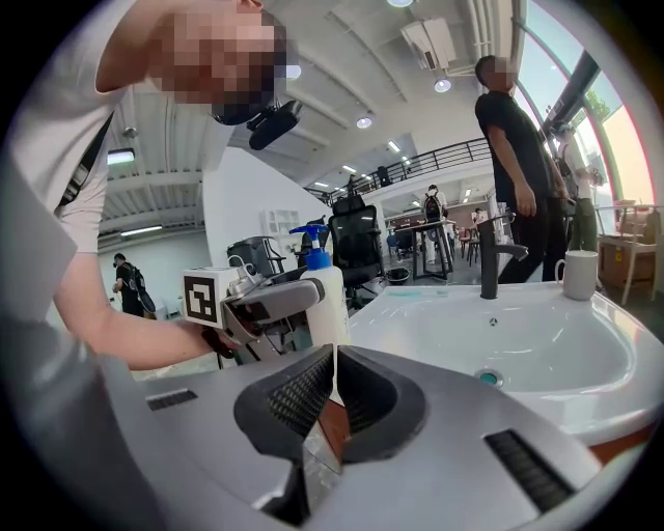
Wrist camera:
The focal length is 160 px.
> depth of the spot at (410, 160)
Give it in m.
The depth is 5.23 m.
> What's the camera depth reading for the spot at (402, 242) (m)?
That's 5.01 m.
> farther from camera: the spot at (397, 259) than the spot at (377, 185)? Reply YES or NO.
NO.
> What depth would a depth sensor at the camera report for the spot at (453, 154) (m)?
About 4.13 m from the camera.
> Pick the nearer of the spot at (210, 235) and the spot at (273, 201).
Looks like the spot at (210, 235).
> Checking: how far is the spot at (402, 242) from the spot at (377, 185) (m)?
My estimate is 3.25 m.
